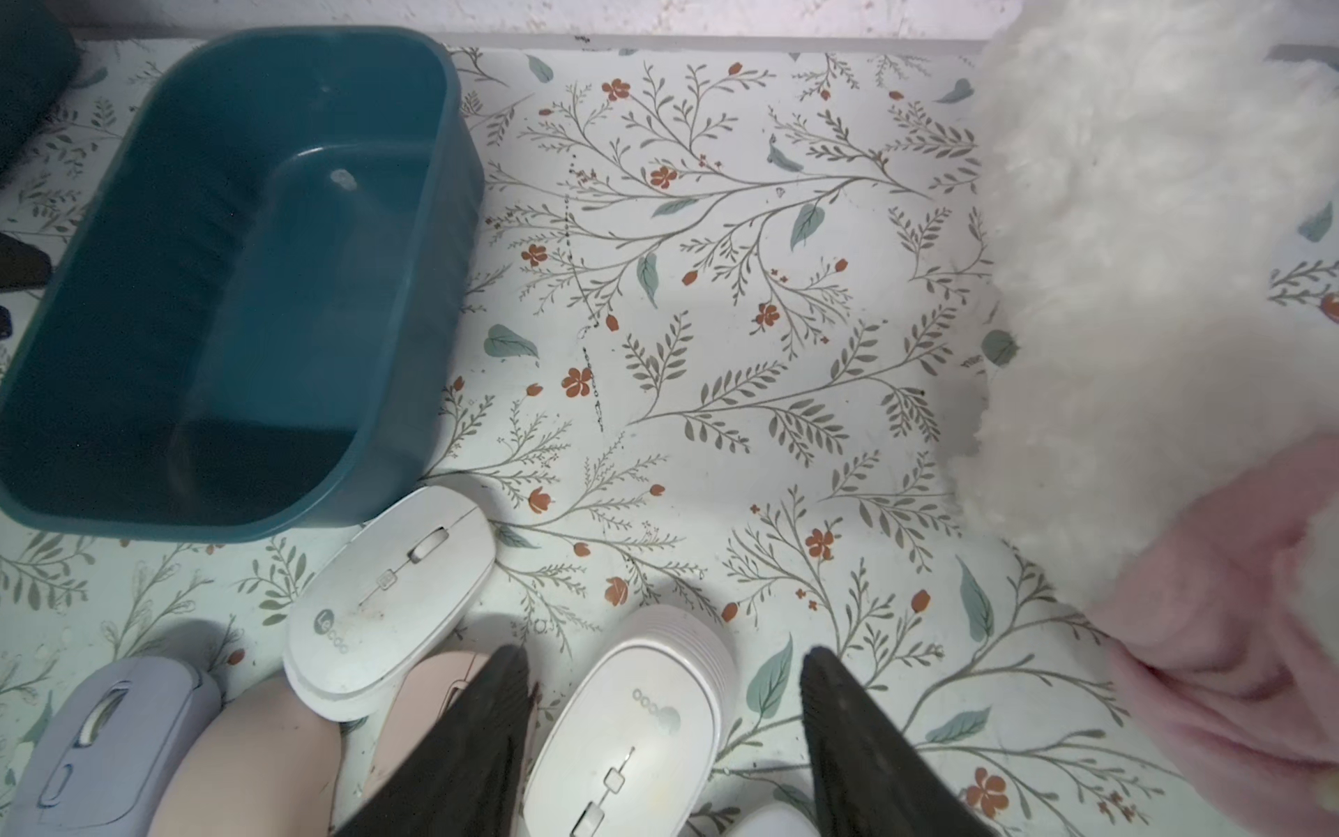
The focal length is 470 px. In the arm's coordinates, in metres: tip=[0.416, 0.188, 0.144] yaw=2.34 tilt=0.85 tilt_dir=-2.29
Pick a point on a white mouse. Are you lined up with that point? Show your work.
White mouse: pixel (629, 730)
Where the gripper would land, going straight down: (688, 646)
Error right in the image ≈ -0.022 m
Error up in the image ≈ -0.027 m
Image right, in the arm's axes = (cos(yaw), sin(yaw)) = (cos(2.34), sin(2.34)) = (-0.696, 0.718)
Image up, in the arm's axes = (-sin(yaw), cos(yaw)) = (-0.718, -0.696)
Move = error right * image right + error up * image up = -0.022 * (-0.696, 0.718) + (-0.027) * (-0.718, -0.696) = (0.035, 0.003) m
Goal = tip + move = (0.416, 0.188) + (0.035, 0.003) = (0.451, 0.191) m
Length of the move = sqrt(0.035^2 + 0.003^2) = 0.035 m
Lined up (within 0.02 m)? 0.035 >= 0.02, so no
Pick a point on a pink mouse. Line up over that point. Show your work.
Pink mouse: pixel (434, 688)
Where the gripper would land, going straight down: (688, 646)
Error right in the image ≈ -0.103 m
Error up in the image ≈ -0.016 m
Image right, in the arm's axes = (cos(yaw), sin(yaw)) = (cos(2.34), sin(2.34)) = (-0.696, 0.718)
Image up, in the arm's axes = (-sin(yaw), cos(yaw)) = (-0.718, -0.696)
Move = error right * image right + error up * image up = -0.103 * (-0.696, 0.718) + (-0.016) * (-0.718, -0.696) = (0.083, -0.063) m
Goal = tip + move = (0.416, 0.188) + (0.083, -0.063) = (0.499, 0.125) m
Length of the move = sqrt(0.083^2 + (-0.063)^2) = 0.104 m
Lined up already (within 0.02 m)? 0.104 >= 0.02, so no
